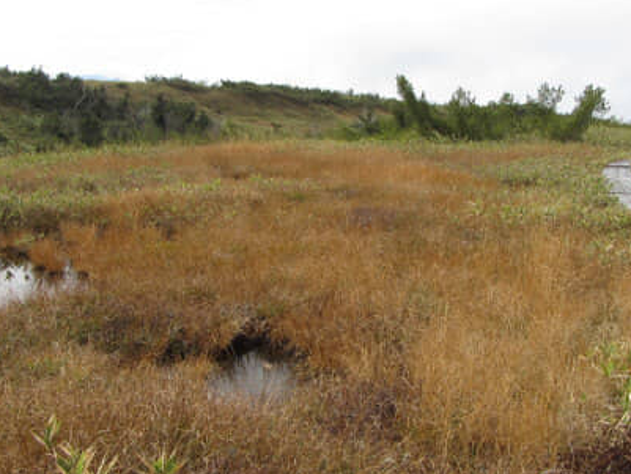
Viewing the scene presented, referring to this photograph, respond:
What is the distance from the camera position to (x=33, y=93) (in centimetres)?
3162

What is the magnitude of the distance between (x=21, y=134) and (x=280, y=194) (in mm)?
17782

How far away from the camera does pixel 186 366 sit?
182 inches

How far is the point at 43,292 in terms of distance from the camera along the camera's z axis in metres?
6.28

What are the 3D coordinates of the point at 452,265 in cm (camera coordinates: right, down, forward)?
(165, 34, 669)

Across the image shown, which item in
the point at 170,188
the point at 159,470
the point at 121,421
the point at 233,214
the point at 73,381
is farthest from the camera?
the point at 170,188

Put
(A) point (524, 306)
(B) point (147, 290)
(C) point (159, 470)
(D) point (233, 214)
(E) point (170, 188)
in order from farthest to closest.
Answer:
(E) point (170, 188), (D) point (233, 214), (B) point (147, 290), (A) point (524, 306), (C) point (159, 470)

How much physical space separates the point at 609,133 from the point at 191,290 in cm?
2420

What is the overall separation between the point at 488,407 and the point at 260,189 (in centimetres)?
841

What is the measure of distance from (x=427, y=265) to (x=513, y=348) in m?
2.51

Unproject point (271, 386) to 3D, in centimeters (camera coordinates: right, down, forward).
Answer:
(-37, 127, 475)

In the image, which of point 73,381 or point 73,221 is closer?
point 73,381

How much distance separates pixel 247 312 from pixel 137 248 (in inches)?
110

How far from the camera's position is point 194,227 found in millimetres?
8855

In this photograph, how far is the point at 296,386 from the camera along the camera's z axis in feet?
15.1

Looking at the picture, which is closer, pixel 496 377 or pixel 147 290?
pixel 496 377

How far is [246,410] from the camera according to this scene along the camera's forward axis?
3349 mm

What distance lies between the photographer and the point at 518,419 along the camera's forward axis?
11.3 feet

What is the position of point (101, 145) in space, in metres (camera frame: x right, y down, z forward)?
(-7.41, -3.17, 19.31)

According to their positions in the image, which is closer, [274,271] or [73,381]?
[73,381]

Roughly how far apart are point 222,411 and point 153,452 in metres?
0.59

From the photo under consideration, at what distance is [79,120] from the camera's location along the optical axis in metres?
21.9

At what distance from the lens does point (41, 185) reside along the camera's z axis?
39.8ft
